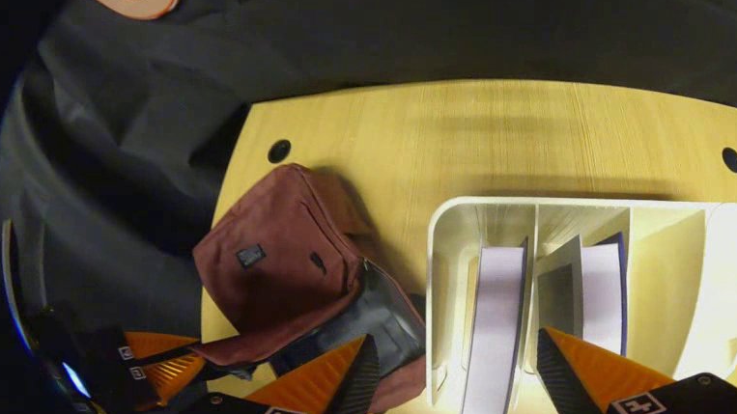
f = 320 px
I want the depth gap: how far behind the spot at [512, 81] is the spot at [241, 153] in centimetres? Round it. Use a full sentence. Answer: The front-to-back separation from the spot at [512, 81] back to the spot at [241, 153] is 17 centimetres.
Report the depth value at the pale wood-grain table @ [499, 135]. Measure in centimetres. Round it. Use a full sentence. Answer: The distance from the camera to the pale wood-grain table @ [499, 135] is 43 centimetres.
Which sits closer to the camera, the spot at [612, 244] or the spot at [488, 157], in this frame? Use a full sentence. Answer: Weighing the spot at [612, 244] against the spot at [488, 157] for camera distance, the nearer is the spot at [612, 244].
Judging by depth only, is the spot at [427, 33] nearer to the viewer than the spot at [230, 49]? Answer: Yep
Depth to the spot at [301, 195], please. Measure in centimetres. Round it. Use a full sentence. Answer: The distance between the camera and the spot at [301, 195] comes out to 39 centimetres.
what's the real distance the spot at [230, 49] to the pale wood-grain table @ [499, 135]
Measure in centimetres. Round it. Reply in plain English. Answer: Straight-line distance, the spot at [230, 49] to the pale wood-grain table @ [499, 135]: 46 centimetres.
